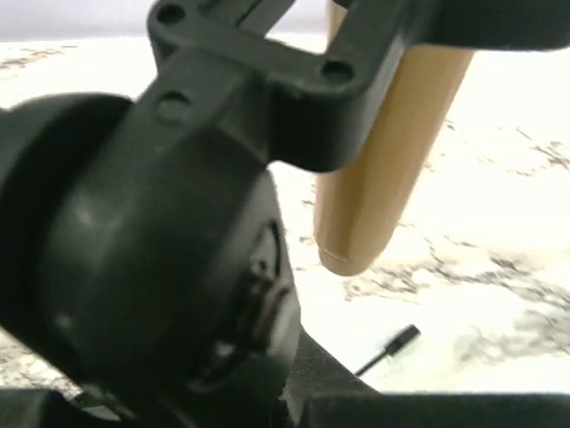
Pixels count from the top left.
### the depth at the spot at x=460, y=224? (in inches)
13.5

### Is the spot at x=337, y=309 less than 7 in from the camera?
No

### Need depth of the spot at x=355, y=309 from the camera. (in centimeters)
32.0

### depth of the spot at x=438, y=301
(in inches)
12.5

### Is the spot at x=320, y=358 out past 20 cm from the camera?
No

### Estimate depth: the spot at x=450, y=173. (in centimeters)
36.3

